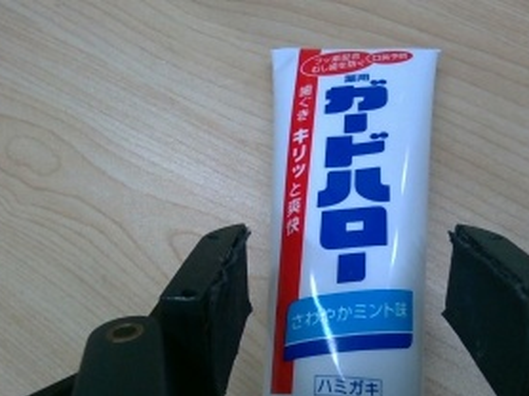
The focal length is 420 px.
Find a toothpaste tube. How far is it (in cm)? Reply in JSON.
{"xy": [343, 395], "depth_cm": 10.3}
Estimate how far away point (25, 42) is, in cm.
17.2
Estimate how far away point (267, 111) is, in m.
0.156
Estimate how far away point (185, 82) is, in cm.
16.2
